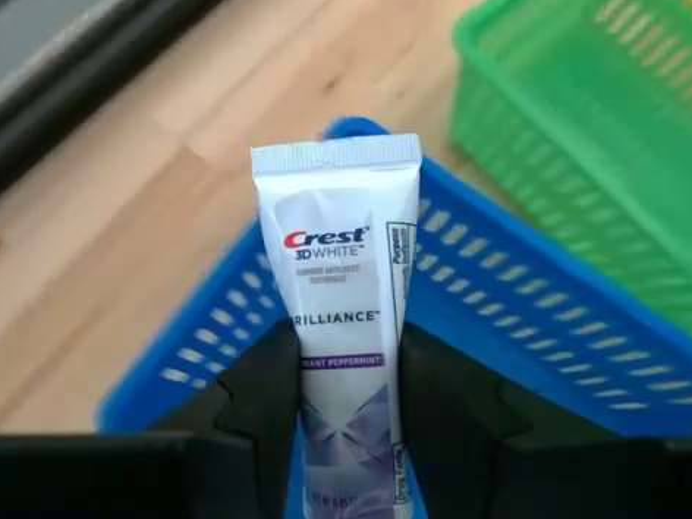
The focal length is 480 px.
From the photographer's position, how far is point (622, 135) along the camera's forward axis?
21.1cm

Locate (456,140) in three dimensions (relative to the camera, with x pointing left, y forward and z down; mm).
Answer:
(-44, 196, -48)

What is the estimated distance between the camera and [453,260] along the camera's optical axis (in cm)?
16.2

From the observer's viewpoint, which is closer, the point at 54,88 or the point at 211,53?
the point at 54,88

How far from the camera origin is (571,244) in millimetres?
177

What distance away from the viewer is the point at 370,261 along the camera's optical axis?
93mm

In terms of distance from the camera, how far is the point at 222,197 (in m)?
0.186

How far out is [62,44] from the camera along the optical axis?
0.572 feet

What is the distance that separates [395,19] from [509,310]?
138 mm

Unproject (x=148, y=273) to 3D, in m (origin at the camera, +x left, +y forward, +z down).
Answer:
(0.075, 0.175, 0.005)

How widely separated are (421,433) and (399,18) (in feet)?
0.626

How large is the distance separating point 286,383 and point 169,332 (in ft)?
0.157

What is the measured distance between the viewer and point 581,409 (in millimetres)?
178

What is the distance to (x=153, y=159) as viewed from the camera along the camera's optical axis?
0.187 metres

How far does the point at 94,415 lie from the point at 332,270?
123mm

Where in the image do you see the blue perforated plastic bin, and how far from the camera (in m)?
(534, 317), 0.162 m

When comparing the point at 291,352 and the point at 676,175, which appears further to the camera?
the point at 676,175
